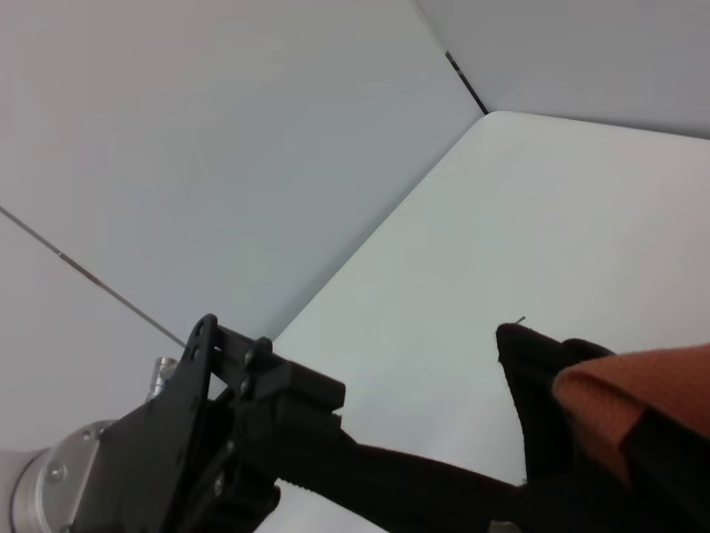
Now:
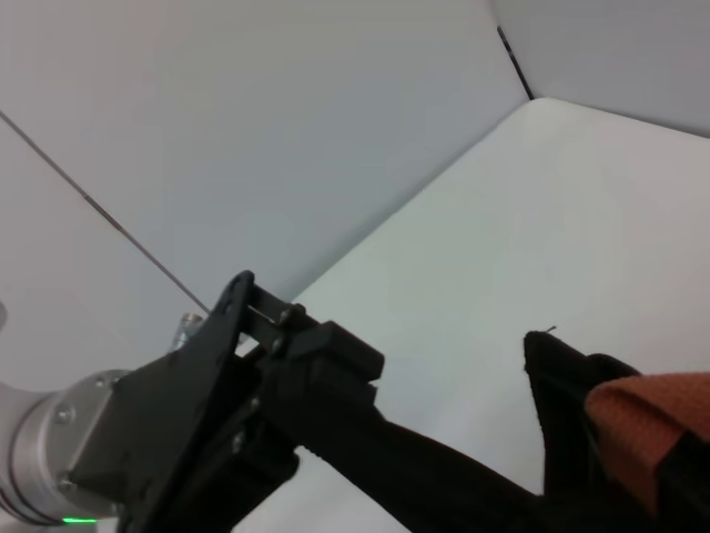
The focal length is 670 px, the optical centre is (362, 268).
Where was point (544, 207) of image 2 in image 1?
[508, 214]
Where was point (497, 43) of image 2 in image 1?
[446, 66]
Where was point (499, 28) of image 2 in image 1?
[447, 53]
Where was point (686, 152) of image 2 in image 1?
[635, 146]
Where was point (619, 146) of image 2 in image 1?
[573, 148]
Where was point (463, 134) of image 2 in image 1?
[425, 155]
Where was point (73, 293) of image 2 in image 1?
[59, 352]
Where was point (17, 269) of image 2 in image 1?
[1, 334]
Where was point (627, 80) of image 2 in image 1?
[572, 85]
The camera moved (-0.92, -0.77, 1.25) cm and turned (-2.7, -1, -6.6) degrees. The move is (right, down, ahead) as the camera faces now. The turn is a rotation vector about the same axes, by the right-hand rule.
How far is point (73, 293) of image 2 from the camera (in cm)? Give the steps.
Match in image 1: (59, 352)
Lens distortion: small
Without the rotation = (59, 352) rotated by (2.7, 1, 6.6) degrees = (68, 285)
Disparity in y = 285 - 293 = -8 px, too small to triangulate
Estimated depth ≈ 61.9 cm
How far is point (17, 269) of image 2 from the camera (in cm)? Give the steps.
Match in image 1: (1, 334)
Lens distortion: small
Without the rotation = (1, 334) rotated by (2.7, 1, 6.6) degrees = (13, 261)
Disparity in y = 261 - 269 = -8 px, too small to triangulate
Estimated depth ≈ 59.0 cm
